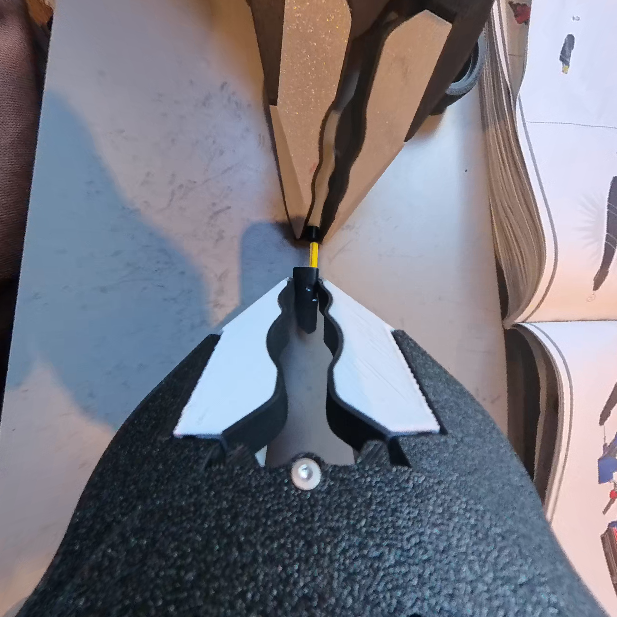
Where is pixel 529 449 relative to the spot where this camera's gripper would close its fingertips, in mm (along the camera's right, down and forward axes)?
(141, 104, 12)

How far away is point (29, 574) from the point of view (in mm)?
131

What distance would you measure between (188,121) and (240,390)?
172mm

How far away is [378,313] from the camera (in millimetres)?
162

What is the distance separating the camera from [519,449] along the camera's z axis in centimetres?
16.4

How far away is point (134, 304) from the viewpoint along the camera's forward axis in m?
0.148

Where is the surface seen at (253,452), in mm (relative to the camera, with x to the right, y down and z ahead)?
(-16, 41, 73)

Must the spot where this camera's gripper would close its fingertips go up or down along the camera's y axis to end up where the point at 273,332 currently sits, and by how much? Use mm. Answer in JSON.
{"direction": "down", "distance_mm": 23}

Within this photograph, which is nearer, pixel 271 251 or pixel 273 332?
pixel 273 332

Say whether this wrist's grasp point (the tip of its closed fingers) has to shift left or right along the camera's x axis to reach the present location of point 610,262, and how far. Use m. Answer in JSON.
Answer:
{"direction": "right", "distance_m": 0.171}

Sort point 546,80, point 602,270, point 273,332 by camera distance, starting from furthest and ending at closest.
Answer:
point 546,80 > point 602,270 > point 273,332

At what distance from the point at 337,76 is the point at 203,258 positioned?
110 mm

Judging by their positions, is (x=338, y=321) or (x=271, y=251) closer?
(x=338, y=321)

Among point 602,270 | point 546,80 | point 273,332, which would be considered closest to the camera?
point 273,332

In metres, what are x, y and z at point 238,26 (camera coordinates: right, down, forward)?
(-0.045, -0.184, 0.168)

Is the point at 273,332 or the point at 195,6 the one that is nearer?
the point at 273,332

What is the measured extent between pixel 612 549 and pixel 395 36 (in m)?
0.300

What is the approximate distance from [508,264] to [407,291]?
0.065 m

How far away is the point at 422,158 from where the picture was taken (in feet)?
0.572

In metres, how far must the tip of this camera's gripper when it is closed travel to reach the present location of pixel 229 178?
0.082

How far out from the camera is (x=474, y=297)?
0.170 metres

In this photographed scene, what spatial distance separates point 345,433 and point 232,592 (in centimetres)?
4.2

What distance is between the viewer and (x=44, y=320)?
0.467ft

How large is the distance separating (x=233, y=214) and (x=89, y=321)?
0.101 metres

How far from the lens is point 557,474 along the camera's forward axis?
135 millimetres

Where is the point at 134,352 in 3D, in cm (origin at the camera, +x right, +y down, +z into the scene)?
(-9.8, 2.5, 14.6)

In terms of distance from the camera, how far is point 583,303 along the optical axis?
0.502ft
